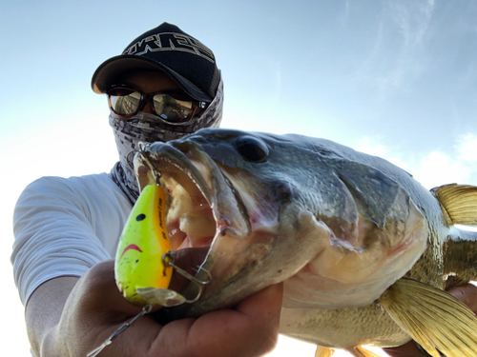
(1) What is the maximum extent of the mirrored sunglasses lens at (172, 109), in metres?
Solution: 0.057 meters.
